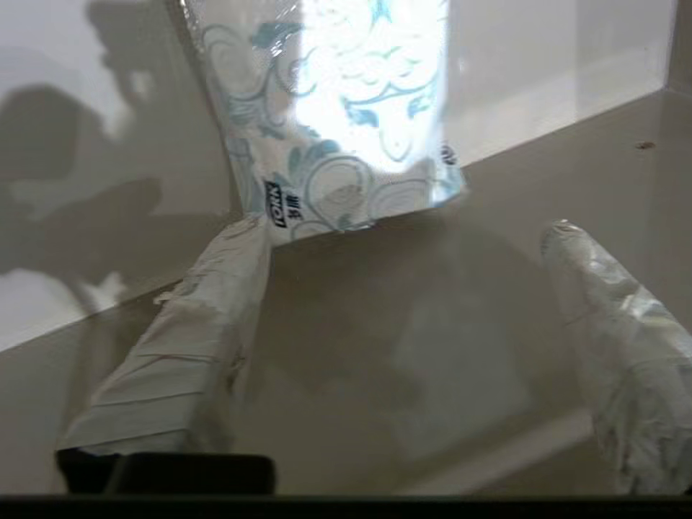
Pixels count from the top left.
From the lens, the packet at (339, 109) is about 6.5 in away.
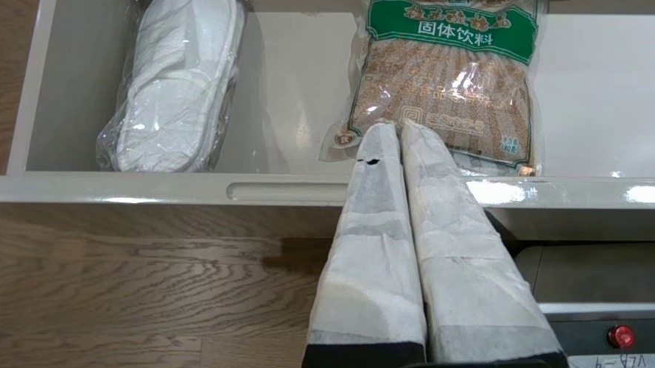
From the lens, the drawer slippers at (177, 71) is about 19.2 in away.
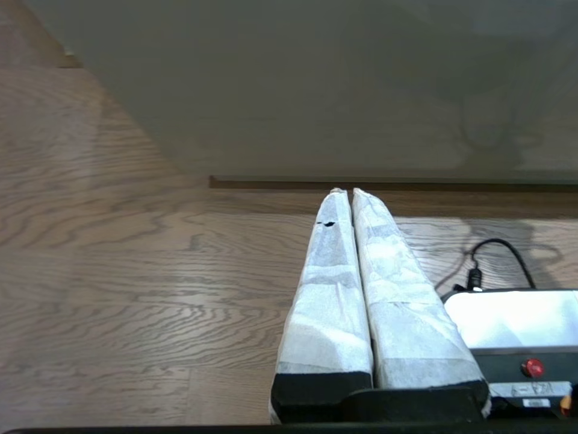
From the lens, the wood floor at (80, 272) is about 37.3 in away.
